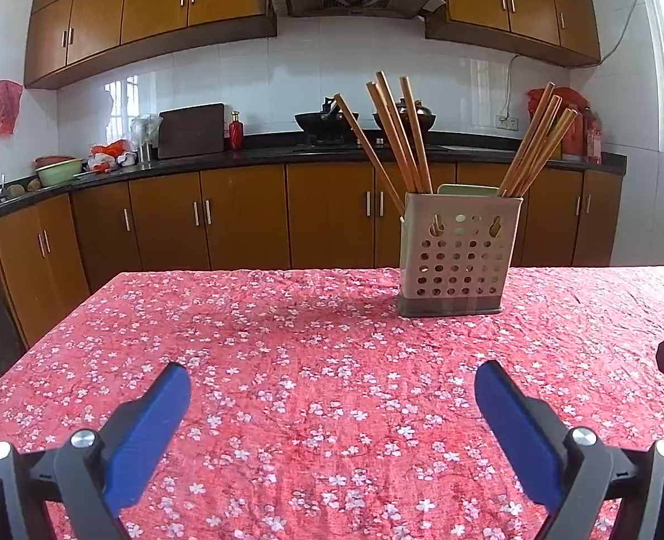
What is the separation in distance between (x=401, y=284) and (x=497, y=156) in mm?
1371

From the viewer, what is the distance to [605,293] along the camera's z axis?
417mm

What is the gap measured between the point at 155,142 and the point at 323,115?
105.1cm

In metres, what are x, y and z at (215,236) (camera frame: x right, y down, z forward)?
(-0.524, -0.152, 1.482)

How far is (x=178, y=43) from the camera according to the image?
1490mm

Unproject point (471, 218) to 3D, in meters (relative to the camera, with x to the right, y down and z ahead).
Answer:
(0.146, -0.054, 0.338)

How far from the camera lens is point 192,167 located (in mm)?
1368

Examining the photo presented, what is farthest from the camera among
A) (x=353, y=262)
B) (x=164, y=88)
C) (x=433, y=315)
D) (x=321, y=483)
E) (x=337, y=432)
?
(x=164, y=88)

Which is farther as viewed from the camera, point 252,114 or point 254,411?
point 252,114

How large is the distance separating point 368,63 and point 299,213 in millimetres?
1041

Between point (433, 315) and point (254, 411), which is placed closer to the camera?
point (254, 411)

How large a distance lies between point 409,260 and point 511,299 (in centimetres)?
17.3

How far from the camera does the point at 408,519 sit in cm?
15.9

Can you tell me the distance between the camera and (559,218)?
151.9cm

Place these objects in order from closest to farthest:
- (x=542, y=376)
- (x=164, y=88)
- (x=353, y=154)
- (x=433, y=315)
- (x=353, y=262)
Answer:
(x=542, y=376) → (x=433, y=315) → (x=353, y=154) → (x=353, y=262) → (x=164, y=88)

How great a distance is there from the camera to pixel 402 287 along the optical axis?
0.398 m

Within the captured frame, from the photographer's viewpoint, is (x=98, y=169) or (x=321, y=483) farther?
(x=98, y=169)

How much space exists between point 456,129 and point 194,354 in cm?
202.7

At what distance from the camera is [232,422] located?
238 mm

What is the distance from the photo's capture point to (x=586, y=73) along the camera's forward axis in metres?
1.538

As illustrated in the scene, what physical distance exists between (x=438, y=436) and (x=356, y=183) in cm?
130.5

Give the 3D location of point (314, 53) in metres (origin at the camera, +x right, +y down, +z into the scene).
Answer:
(-0.100, -1.241, 1.696)

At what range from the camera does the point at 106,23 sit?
1205 mm
